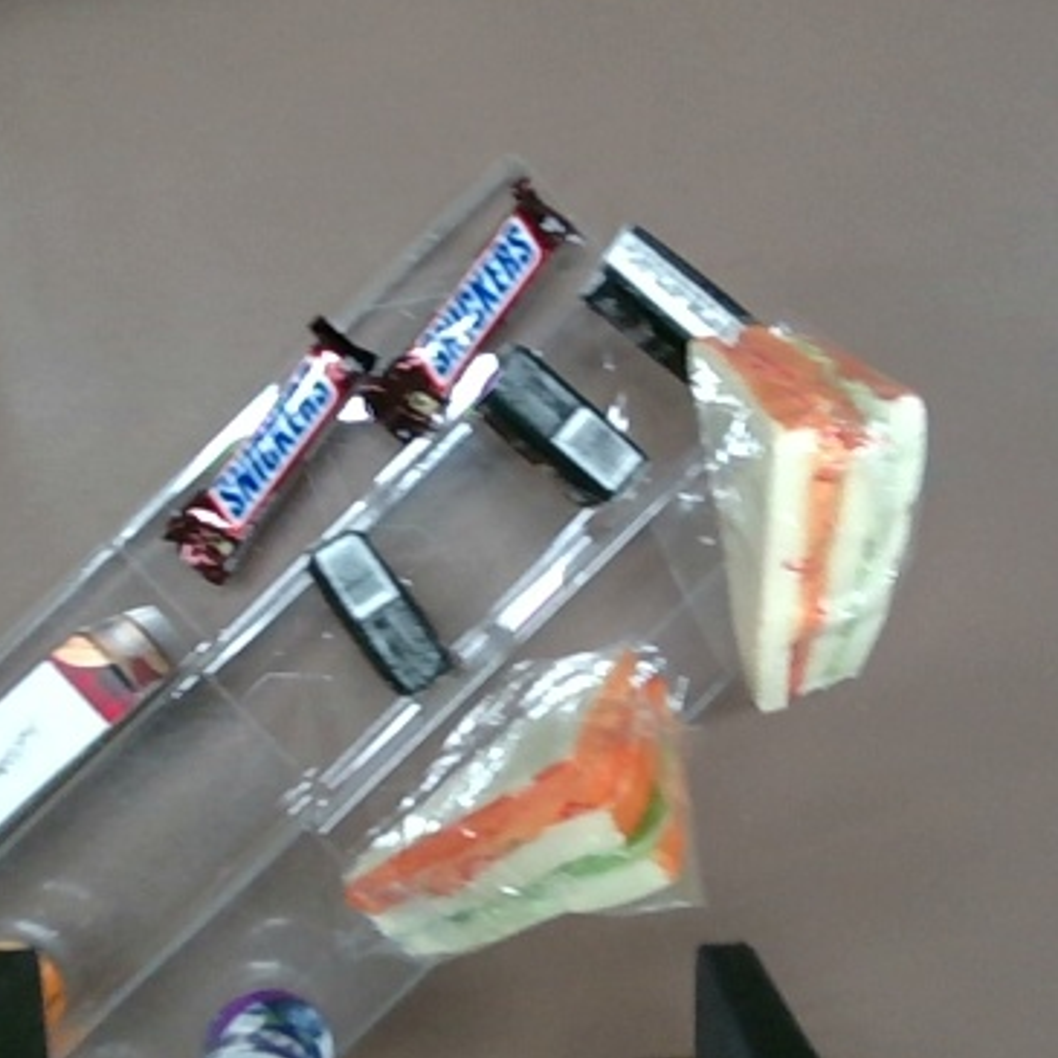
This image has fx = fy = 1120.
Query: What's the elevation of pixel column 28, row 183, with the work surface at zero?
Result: 0.0 cm
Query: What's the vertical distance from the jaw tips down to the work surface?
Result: 44.2 cm
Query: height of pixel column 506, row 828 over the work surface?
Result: 22.1 cm
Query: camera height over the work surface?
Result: 59.8 cm
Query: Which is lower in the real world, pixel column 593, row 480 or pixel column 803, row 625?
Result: Pixel column 593, row 480
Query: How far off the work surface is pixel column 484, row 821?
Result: 21.6 cm
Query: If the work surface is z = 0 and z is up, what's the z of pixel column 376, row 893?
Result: 16.5 cm
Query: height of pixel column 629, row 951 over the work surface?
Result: 0.0 cm
